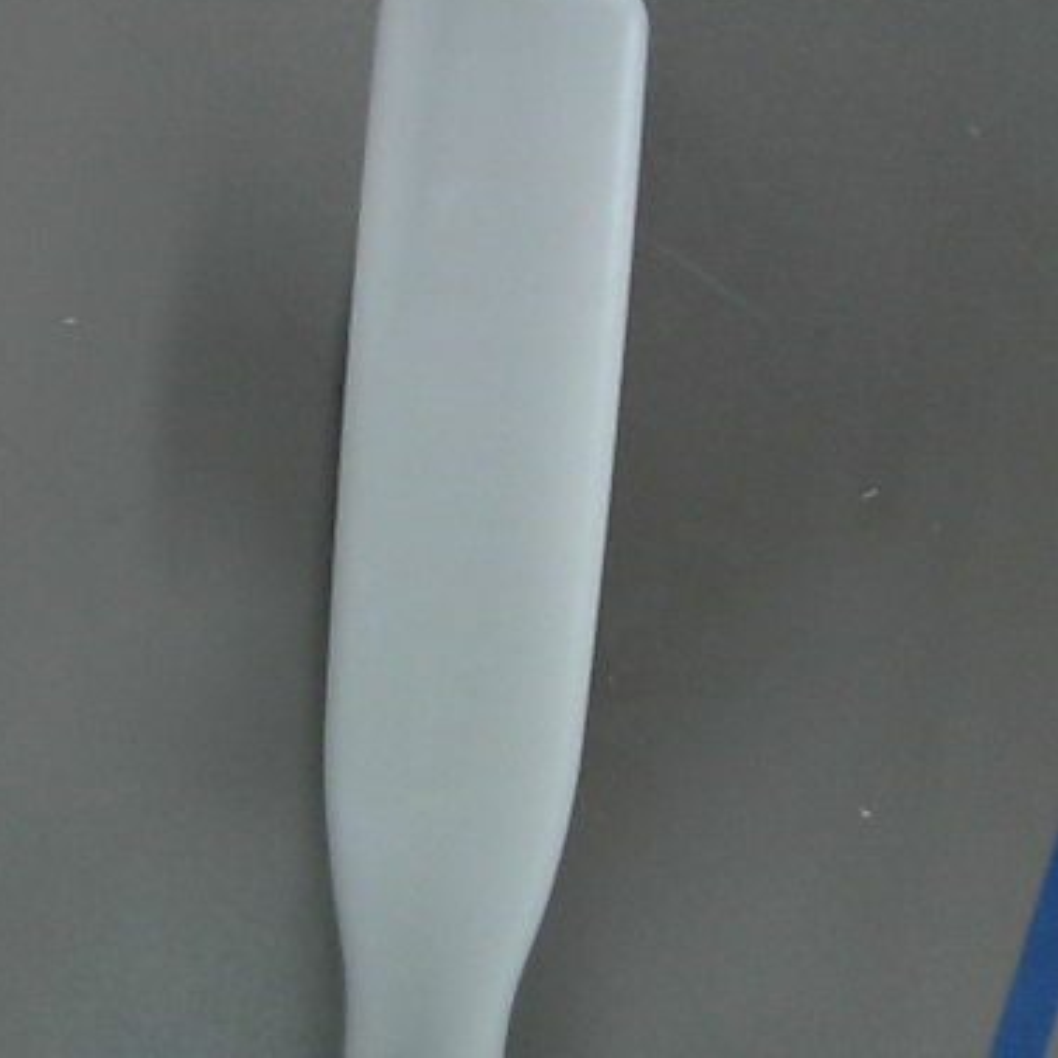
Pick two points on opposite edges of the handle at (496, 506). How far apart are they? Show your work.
Physical size: about 4.3 cm
Edges: (339, 492), (607, 516)
Size in the image = sqrt((607 - 339)^2 + (516 - 492)^2) = 269 px
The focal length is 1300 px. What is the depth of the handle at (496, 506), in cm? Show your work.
Distance from the camera = focal length * physical size / size in the image = 1300 * 4.3 / 269 = 20.8 cm
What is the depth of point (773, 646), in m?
0.240
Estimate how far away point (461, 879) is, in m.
0.204
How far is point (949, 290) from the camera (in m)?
0.234
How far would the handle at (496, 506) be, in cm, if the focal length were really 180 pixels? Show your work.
Distance from the camera = focal length * physical size / size in the image = 180 * 4.3 / 269 = 2.9 cm
